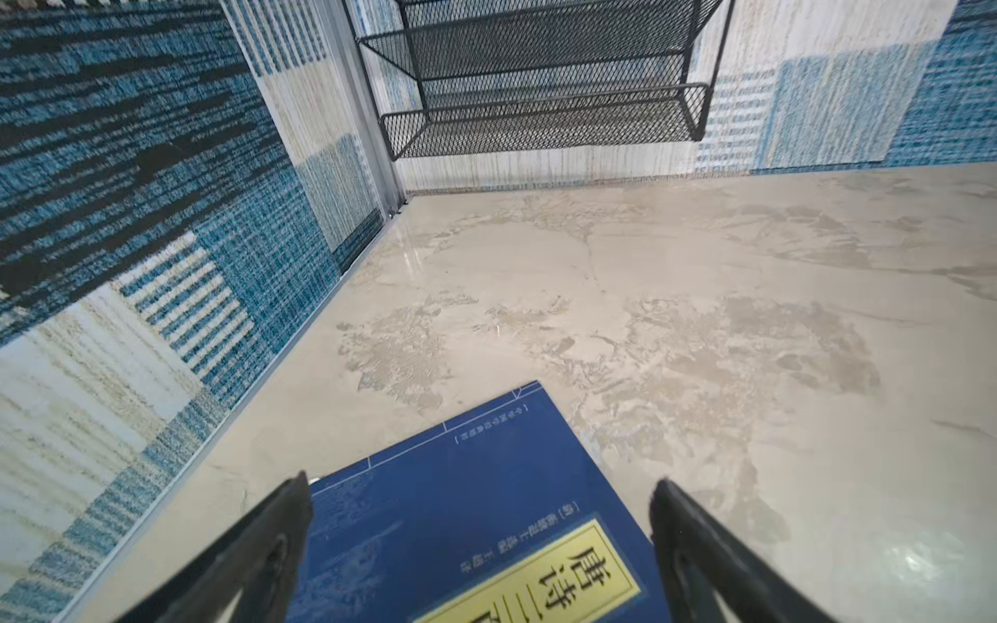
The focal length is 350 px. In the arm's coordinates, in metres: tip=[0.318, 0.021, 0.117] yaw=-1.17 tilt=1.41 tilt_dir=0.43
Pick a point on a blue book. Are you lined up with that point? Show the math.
Blue book: at (458, 513)
Where the gripper would land, going straight down: (505, 611)
Gap right in the image ≈ -0.022 m
Gap up in the image ≈ 0.039 m
Image right, in the arm's axes = (cos(yaw), sin(yaw)) = (cos(-1.17), sin(-1.17)) = (0.390, -0.921)
Image up, in the arm's axes = (-sin(yaw), cos(yaw)) = (0.921, 0.390)
Move = gap right × image right + gap up × image up = -0.022 × (0.390, -0.921) + 0.039 × (0.921, 0.390) = (0.027, 0.035) m
New position = tip + move = (0.318, 0.021) + (0.027, 0.035) = (0.345, 0.056) m
Length of the move = √(0.027² + 0.035²) = 0.044 m
Lined up (within 0.02 m)? 0.044 ≥ 0.02, so no
